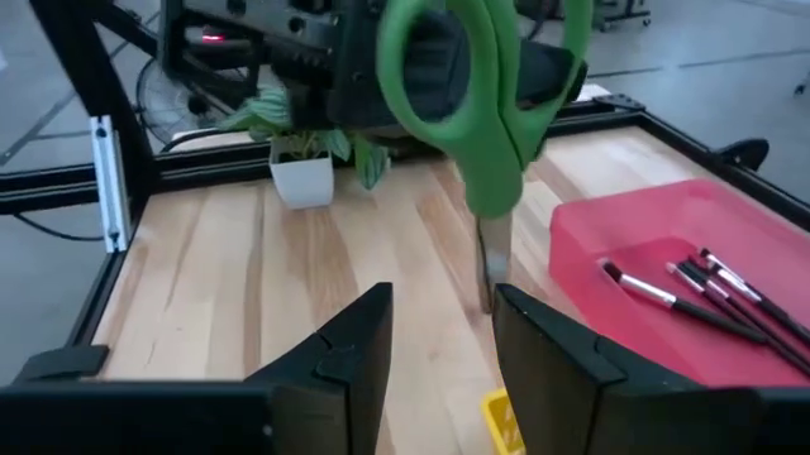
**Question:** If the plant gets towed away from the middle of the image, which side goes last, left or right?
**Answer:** Right

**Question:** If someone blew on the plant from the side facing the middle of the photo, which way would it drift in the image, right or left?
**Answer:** Left

